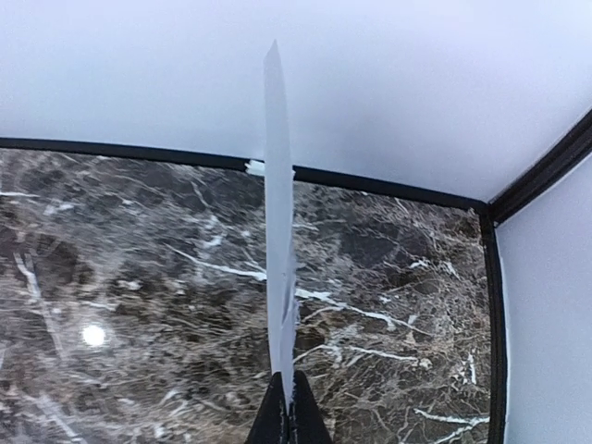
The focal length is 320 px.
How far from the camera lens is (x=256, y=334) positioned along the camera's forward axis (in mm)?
320

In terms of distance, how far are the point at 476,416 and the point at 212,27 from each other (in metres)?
0.524

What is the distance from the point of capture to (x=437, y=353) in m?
0.326

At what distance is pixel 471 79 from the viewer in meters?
0.267

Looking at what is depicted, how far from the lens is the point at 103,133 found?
40.6 centimetres

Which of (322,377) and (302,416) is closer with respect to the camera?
(302,416)

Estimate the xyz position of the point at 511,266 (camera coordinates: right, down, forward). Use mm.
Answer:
(353, 69, 412)

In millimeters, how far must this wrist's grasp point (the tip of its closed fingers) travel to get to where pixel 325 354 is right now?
244

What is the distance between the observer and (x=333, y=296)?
13.67 inches

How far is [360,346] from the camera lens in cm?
32.4

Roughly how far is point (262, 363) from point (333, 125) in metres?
0.279

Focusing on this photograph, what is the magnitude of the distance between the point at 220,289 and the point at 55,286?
0.697 ft

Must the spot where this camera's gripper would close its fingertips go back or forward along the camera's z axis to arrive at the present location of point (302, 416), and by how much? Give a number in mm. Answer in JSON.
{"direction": "back", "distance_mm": 27}

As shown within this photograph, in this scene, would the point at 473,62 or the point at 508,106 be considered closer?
the point at 473,62

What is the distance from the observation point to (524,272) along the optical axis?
0.382m

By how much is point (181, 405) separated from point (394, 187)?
15.16 inches

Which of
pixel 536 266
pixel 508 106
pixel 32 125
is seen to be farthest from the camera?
pixel 32 125

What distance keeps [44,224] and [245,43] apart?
344 mm

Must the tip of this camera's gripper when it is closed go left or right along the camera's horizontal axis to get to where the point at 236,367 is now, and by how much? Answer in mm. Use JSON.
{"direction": "left", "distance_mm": 53}

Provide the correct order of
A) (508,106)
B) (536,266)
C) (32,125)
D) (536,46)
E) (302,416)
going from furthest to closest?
(32,125) > (536,266) > (508,106) > (536,46) > (302,416)

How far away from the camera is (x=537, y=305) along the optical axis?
33.9 cm

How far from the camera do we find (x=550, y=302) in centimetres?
31.6

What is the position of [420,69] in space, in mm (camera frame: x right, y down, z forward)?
(133, -153, 273)

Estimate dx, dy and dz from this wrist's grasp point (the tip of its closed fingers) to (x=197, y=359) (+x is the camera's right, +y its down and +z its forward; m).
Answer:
(-0.094, 0.090, 0.208)

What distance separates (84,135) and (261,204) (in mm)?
303

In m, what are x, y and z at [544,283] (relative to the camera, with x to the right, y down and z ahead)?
(0.359, 0.085, 0.336)

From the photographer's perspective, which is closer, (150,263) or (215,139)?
(150,263)
